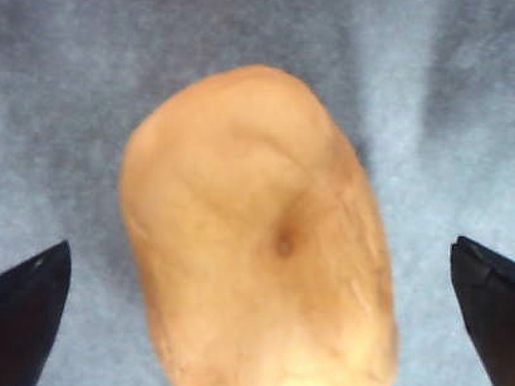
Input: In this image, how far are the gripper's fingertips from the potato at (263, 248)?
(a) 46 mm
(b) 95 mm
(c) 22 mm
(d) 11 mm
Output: (c) 22 mm
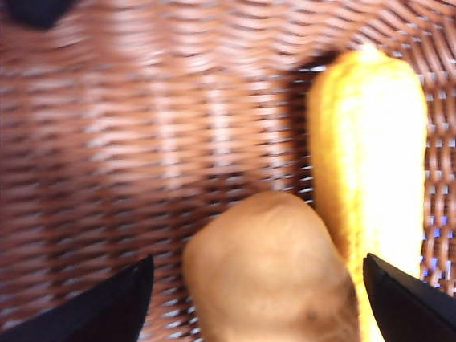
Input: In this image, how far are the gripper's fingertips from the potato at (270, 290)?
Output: 15 mm
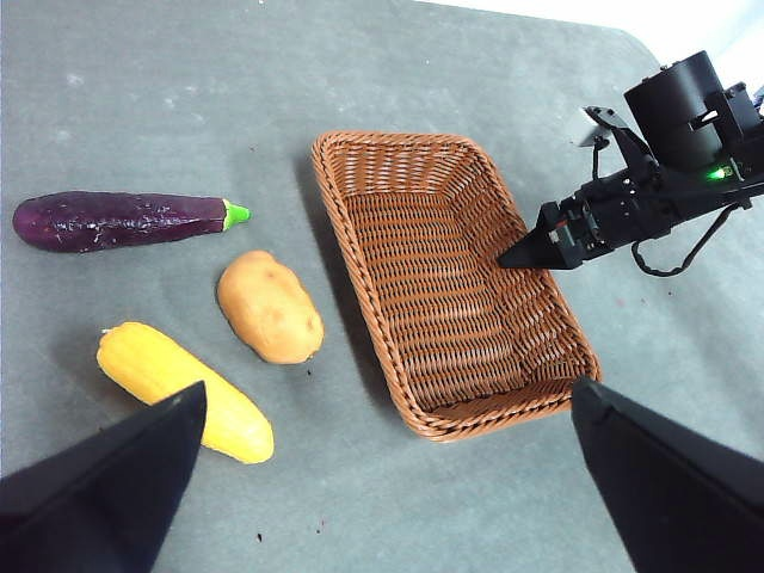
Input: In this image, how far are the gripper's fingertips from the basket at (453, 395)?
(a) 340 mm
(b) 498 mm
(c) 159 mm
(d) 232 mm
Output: (a) 340 mm
